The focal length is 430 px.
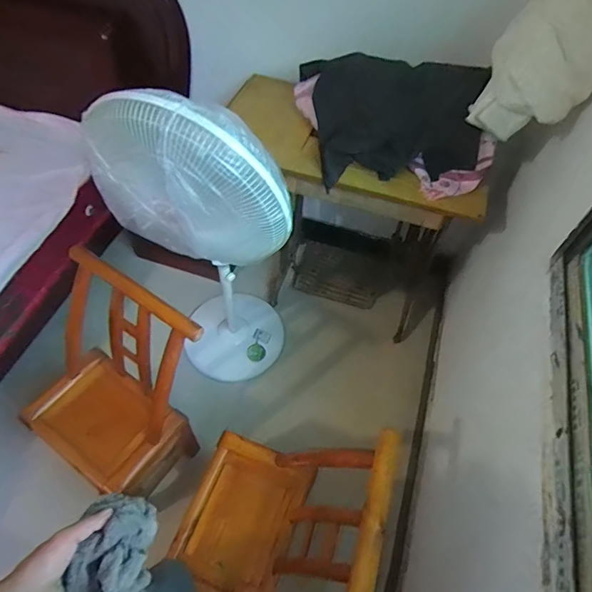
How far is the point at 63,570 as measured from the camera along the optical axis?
47.3 cm

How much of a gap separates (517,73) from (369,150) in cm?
40.0

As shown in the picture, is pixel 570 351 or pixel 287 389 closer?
pixel 570 351

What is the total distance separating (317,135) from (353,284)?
739 millimetres

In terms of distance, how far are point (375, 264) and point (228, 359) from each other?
28.26 inches

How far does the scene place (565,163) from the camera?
104.1 centimetres

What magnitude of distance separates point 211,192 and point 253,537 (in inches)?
31.31

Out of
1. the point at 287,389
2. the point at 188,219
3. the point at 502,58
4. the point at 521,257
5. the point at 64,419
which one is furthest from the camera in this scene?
the point at 287,389

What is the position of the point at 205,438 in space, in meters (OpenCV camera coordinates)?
(-0.310, 0.485, 1.454)

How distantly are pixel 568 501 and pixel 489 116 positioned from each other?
786 mm

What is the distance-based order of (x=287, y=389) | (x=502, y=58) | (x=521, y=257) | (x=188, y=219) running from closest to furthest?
(x=188, y=219)
(x=502, y=58)
(x=521, y=257)
(x=287, y=389)

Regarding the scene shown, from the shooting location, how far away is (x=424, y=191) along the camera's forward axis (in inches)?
44.41

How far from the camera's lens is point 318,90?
1.226 m

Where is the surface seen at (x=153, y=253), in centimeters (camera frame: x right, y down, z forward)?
(-57.5, -17.1, 172.4)

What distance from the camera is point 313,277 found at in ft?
6.031

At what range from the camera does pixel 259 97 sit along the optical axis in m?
1.325

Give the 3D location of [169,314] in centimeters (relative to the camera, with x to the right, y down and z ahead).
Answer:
(-28.3, 4.2, 95.4)

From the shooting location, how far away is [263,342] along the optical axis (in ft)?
5.303

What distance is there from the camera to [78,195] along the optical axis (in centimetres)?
131.6

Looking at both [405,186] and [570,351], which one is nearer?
[570,351]

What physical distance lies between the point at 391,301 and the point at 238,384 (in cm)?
71.3

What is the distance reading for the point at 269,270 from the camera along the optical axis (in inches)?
67.17

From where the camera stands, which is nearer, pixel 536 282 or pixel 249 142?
pixel 249 142
